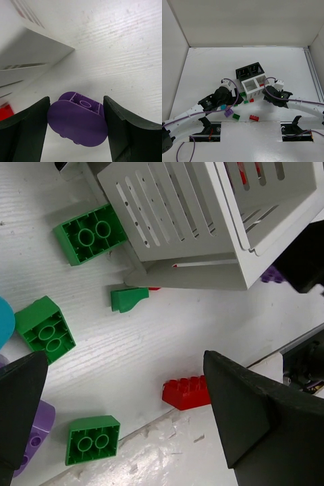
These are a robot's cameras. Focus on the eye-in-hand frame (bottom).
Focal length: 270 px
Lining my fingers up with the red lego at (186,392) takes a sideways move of 61 mm right.
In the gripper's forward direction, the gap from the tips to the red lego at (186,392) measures 39 mm.
